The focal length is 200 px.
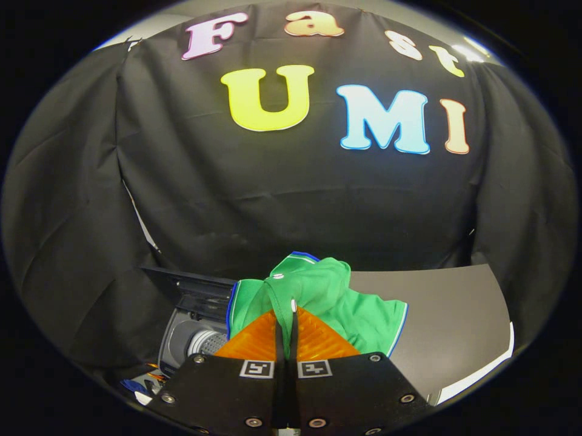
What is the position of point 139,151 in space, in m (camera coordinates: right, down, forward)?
(-0.590, -0.306, 0.562)

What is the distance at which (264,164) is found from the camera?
734mm

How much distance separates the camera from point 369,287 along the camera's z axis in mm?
314

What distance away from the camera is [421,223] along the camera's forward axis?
833 millimetres

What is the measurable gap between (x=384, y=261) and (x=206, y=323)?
92.1 cm

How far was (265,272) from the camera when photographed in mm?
990

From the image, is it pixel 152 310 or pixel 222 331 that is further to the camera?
pixel 152 310

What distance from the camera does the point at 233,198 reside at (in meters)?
0.790

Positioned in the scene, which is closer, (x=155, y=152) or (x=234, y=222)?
(x=155, y=152)

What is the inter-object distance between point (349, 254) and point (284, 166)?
585 millimetres

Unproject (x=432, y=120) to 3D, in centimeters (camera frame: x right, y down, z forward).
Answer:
(57.2, -46.5, 55.4)

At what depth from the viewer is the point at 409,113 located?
56.1 cm

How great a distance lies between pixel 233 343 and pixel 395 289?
313mm

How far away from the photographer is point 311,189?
2.610ft

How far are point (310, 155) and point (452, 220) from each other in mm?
844

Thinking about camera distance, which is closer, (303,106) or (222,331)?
(222,331)

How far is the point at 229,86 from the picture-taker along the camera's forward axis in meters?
0.543
